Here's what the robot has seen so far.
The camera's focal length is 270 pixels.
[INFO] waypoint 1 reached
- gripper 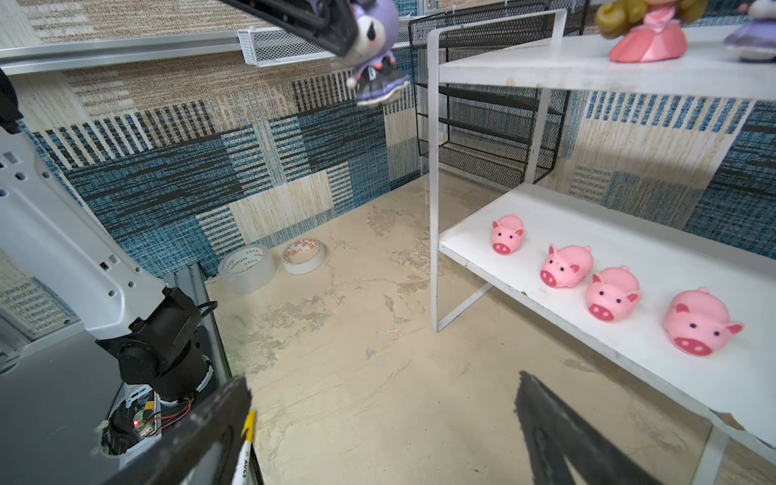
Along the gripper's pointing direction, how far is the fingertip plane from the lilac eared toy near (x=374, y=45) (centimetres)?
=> 9.7 cm
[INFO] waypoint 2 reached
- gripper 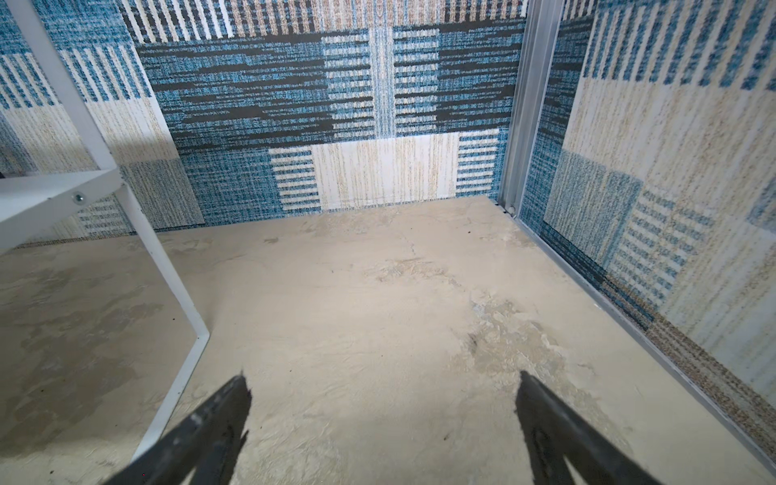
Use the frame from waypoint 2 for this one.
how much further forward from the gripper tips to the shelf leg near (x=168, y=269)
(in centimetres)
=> 13.2 cm
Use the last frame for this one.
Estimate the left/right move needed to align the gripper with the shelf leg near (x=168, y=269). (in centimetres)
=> left by 17.7 cm
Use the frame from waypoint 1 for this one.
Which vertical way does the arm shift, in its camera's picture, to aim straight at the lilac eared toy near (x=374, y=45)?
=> up
